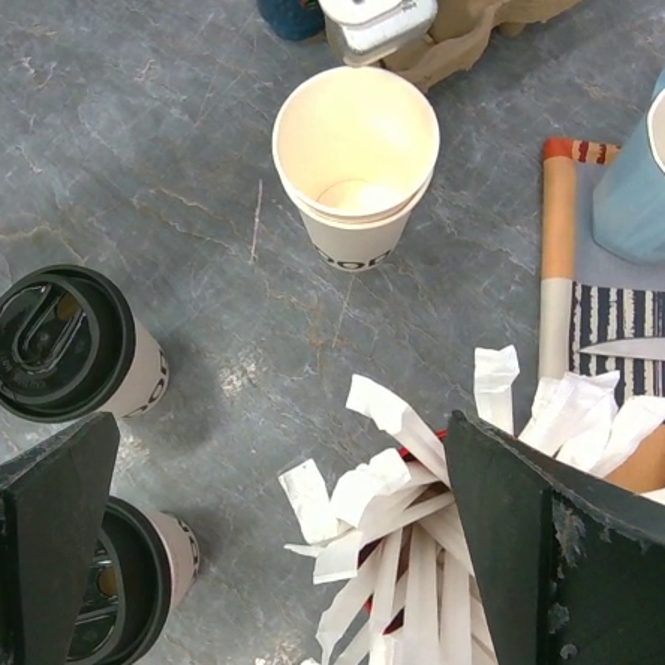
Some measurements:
With respect to the gripper, is the cup near (652, 189) located on the left or on the right?
1) right
2) left
1) right
How far should the end effector advance along its axis to be level with the cup near (652, 189)?
1) 34.6 cm
2) 19.4 cm
2) 19.4 cm
